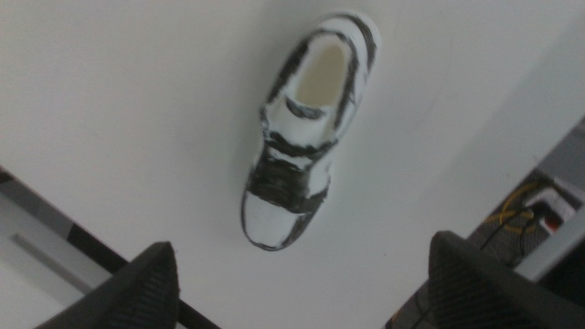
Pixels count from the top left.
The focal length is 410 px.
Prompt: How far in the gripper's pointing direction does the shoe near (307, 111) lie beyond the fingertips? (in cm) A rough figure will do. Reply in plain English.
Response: 11 centimeters.

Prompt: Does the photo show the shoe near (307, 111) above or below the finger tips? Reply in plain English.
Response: The shoe near (307, 111) appears above the finger tips in the photo.

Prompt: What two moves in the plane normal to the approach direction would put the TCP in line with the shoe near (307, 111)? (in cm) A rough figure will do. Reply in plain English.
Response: Shift 0 centimeters right and 2 centimeters up.

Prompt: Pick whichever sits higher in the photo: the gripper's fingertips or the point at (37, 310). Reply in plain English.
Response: In the photo, the gripper's fingertips appear higher than the point at (37, 310).

